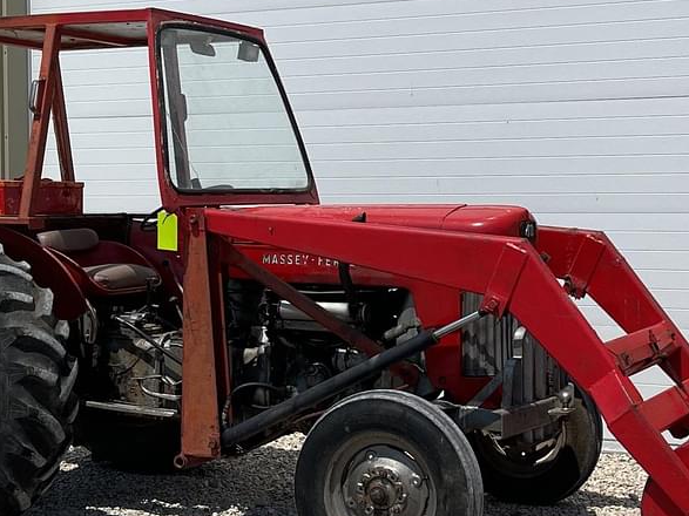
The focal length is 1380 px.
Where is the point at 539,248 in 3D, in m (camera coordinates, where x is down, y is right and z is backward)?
(-0.04, 0.82, -5.81)

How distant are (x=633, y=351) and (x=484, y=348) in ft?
1.99

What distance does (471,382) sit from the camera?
5.47 metres

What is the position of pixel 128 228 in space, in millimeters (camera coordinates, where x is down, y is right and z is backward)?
(-138, -997, -6376)

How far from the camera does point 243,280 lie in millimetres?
5805

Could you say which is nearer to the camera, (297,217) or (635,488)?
(297,217)

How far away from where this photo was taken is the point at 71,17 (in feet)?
18.8

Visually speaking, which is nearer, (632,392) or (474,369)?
(632,392)

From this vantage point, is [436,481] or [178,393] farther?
[178,393]

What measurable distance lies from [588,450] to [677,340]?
27.9 inches

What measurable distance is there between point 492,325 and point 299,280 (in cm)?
84

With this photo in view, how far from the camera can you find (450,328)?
5103mm

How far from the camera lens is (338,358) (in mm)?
5725

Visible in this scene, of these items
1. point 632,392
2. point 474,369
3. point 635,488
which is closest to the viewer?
point 632,392

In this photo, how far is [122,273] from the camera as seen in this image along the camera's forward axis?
6.01m

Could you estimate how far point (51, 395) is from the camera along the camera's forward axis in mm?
5333

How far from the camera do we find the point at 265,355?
5714 mm

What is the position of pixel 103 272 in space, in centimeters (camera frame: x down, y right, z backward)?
(6, -104, -595)

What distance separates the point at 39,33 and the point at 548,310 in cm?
281

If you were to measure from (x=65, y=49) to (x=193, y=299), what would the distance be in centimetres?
155

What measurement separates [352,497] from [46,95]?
2146 millimetres

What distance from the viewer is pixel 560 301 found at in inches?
187

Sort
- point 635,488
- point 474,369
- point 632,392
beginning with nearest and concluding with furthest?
point 632,392, point 474,369, point 635,488
